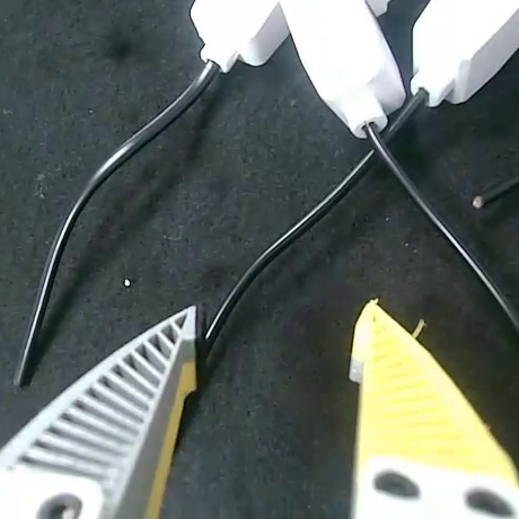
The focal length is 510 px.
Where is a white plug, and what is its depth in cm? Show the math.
Pixel: (340, 40)
Edge pixels: (305, 66), (381, 31)
Span in the image = √((381 − 305)² + (66 − 31)²) = 84 px
Physical span ≈ 2.4 cm
Distance from the camera = focal length × physical span ÷ span in the image = 510 × 2.4 ÷ 84 = 14.6 cm
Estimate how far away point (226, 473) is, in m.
0.149
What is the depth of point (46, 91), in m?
0.208
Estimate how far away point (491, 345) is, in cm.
13.8
